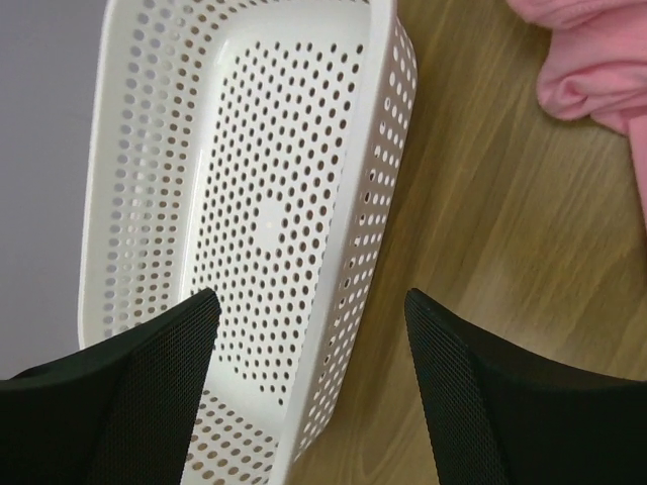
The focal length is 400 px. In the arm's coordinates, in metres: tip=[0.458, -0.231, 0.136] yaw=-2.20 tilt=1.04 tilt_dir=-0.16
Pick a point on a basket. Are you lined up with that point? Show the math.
Basket: at (250, 123)
Spot straight below the gripper: (430, 273)
Error right in the picture: about -0.149 m
Error up in the picture: about 0.117 m
Picture right, in the arm's axes = (cos(yaw), sin(yaw)) = (cos(-2.20), sin(-2.20)) = (-0.589, -0.808)
Picture up, in the arm's axes = (-sin(yaw), cos(yaw)) = (0.808, -0.589)
Move = error right * picture right + error up * picture up = -0.149 * (-0.589, -0.808) + 0.117 * (0.808, -0.589) = (0.182, 0.051) m
Target = tip + move = (0.458, -0.231) + (0.182, 0.051) = (0.640, -0.180) m
Length of the move = sqrt(0.182^2 + 0.051^2) = 0.189 m
Lined up (within 0.02 m)? 0.189 >= 0.02, so no
